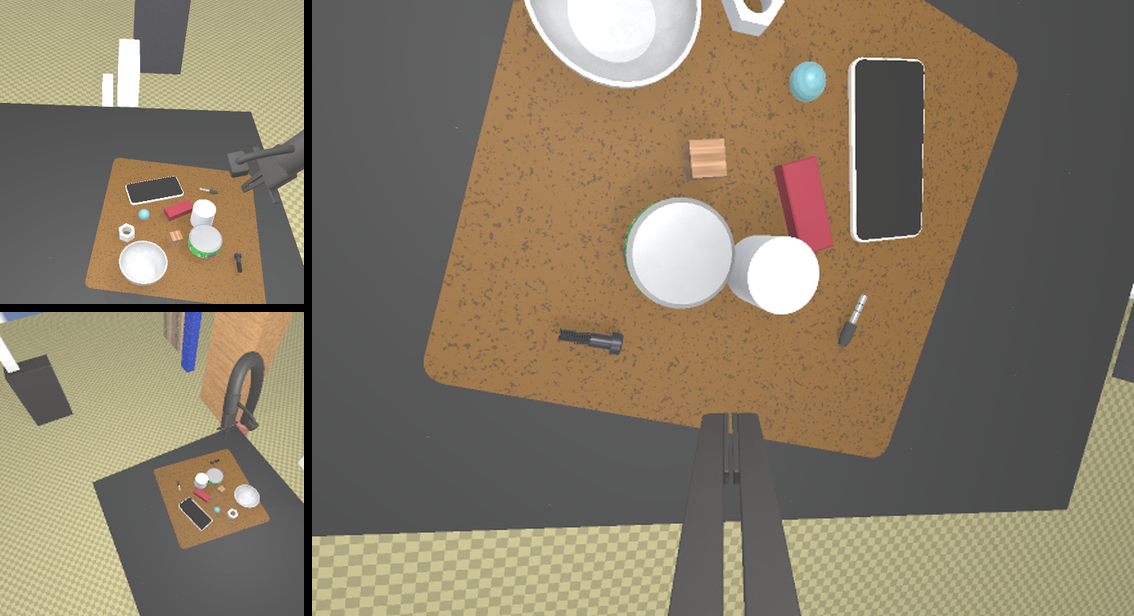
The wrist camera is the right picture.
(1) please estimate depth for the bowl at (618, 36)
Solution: Roughly 32.3 centimetres from the viewpoint.
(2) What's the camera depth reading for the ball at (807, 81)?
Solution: 34.7 centimetres.
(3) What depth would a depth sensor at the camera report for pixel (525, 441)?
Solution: I'd say 35.8 centimetres.
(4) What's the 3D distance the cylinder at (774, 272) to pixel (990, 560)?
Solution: I get 230.8 centimetres.
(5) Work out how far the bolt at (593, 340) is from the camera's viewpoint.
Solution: 34.5 centimetres, roughly.
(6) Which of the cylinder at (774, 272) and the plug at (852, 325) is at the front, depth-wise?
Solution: The cylinder is closest.
